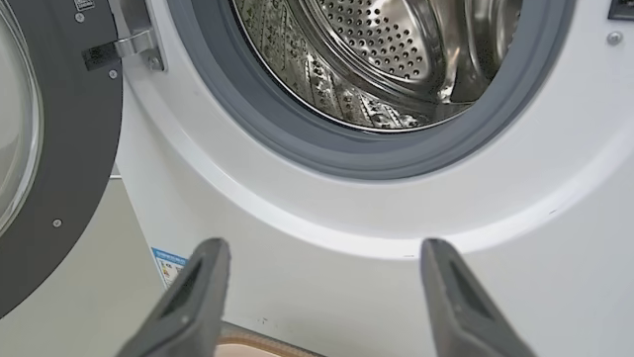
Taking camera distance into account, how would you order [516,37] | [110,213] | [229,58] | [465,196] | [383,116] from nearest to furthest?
[516,37] < [465,196] < [229,58] < [383,116] < [110,213]

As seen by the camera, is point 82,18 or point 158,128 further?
point 158,128

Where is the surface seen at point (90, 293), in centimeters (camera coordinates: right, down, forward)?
(-40.2, 20.2, 84.2)

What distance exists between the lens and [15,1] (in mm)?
393

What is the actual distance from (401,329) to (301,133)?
9.73 inches

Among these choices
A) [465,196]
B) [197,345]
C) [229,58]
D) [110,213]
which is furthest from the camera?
[110,213]

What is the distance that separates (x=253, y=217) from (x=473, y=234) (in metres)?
0.238

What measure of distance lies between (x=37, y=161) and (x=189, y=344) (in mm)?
417

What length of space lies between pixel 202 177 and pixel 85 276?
1.569 ft

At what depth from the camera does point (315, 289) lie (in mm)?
569

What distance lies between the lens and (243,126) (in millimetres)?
514

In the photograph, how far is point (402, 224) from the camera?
0.482 meters

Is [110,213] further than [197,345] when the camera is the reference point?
Yes

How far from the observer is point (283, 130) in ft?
1.640

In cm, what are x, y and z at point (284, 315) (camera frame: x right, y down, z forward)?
(-4.5, 18.0, 62.8)

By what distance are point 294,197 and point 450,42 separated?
15.71 inches

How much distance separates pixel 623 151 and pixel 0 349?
877 mm

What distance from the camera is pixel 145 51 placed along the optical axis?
0.515m

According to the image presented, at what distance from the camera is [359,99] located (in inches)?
30.31

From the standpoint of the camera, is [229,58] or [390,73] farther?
[390,73]

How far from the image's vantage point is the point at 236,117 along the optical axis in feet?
1.682

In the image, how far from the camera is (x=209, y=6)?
0.489 meters

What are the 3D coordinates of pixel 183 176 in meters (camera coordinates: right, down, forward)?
(-0.156, -0.002, 0.569)
